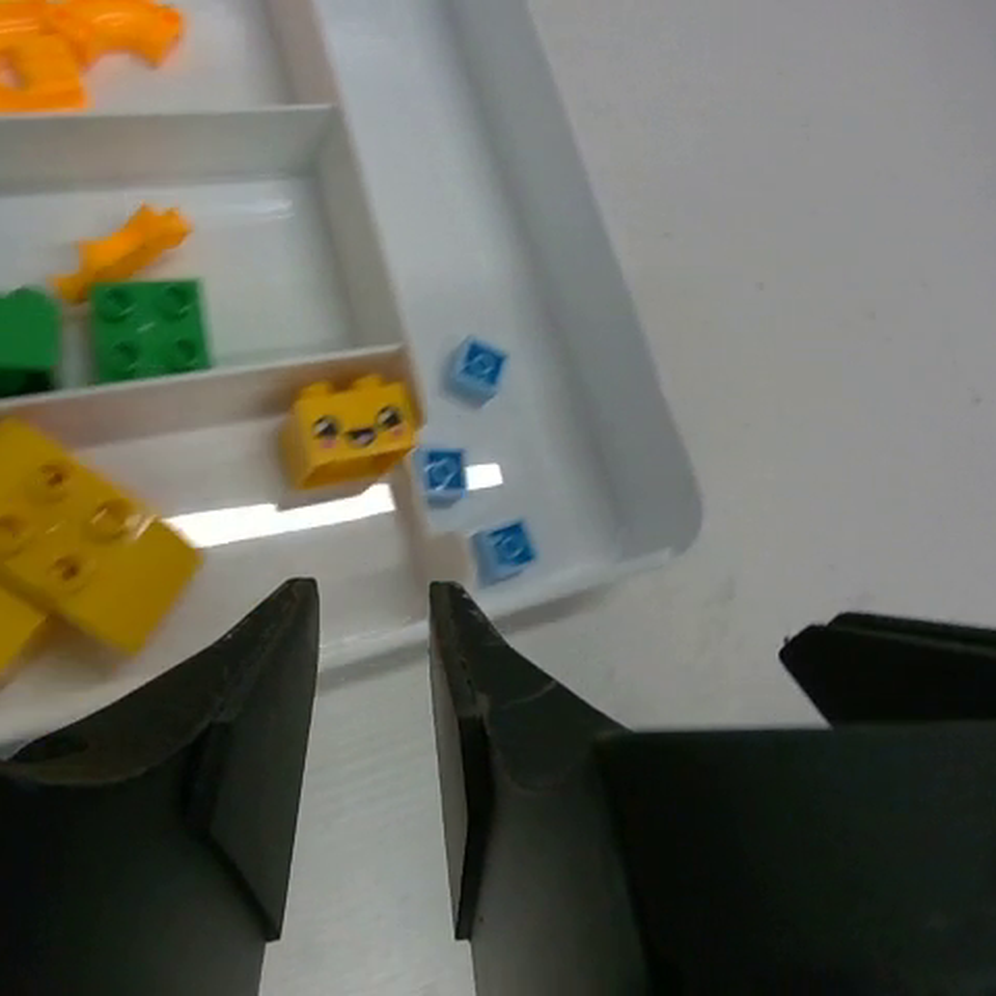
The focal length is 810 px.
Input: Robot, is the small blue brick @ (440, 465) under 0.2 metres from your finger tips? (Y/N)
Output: Y
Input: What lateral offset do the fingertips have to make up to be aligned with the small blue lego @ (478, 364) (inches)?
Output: Should be 1.1 inches to the right.
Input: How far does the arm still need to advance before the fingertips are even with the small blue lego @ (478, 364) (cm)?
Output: 12.8 centimetres along the approach axis.
